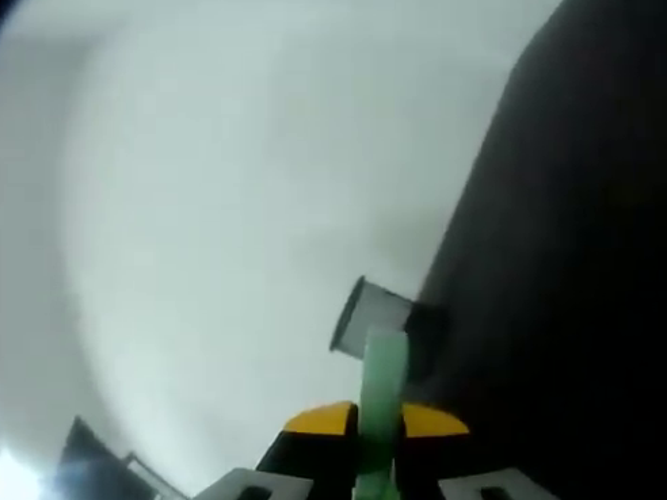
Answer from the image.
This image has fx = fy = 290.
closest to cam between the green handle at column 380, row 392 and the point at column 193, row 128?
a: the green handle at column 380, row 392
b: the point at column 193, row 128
a: the green handle at column 380, row 392
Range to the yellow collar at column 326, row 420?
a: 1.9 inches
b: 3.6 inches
b: 3.6 inches
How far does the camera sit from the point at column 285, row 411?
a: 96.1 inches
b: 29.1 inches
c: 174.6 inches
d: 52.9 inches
b: 29.1 inches
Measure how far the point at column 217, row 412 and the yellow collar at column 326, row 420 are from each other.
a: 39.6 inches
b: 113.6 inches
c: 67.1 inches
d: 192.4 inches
a: 39.6 inches
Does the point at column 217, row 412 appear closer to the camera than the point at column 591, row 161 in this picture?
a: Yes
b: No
b: No
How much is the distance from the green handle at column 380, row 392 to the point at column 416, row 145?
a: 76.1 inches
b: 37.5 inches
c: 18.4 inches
c: 18.4 inches
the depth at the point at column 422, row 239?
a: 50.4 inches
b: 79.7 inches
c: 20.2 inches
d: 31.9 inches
c: 20.2 inches
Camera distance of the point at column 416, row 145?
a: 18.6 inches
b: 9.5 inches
a: 18.6 inches
